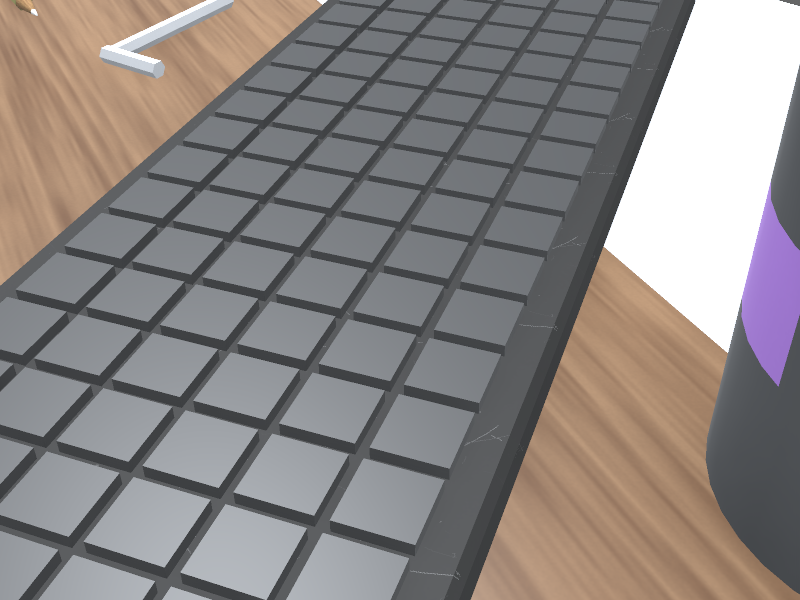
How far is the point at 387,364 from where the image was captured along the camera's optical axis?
21.4 centimetres

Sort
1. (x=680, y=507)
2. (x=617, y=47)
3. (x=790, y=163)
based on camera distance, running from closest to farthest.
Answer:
(x=790, y=163) → (x=680, y=507) → (x=617, y=47)

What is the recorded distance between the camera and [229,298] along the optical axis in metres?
0.232

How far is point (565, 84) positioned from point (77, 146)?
0.156 metres

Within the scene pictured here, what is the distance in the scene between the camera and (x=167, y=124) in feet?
1.103

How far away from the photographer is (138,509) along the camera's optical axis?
7.19 inches

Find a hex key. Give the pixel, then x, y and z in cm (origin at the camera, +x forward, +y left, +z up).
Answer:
(155, 35), at (38.5, 9.2, 9.9)

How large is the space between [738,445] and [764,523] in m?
0.014

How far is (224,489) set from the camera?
0.621ft

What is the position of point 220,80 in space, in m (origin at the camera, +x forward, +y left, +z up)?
(0.363, 0.064, 0.078)

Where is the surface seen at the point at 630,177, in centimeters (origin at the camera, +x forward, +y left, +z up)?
(31.1, -7.0, 3.7)

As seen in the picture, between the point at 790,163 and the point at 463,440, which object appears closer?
the point at 790,163

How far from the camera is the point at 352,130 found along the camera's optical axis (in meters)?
0.296

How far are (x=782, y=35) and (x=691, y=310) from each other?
189 millimetres

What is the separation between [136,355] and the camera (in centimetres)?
21.6

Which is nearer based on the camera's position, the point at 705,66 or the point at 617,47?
the point at 617,47

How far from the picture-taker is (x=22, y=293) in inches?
9.26

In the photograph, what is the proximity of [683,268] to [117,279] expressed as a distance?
0.145 m
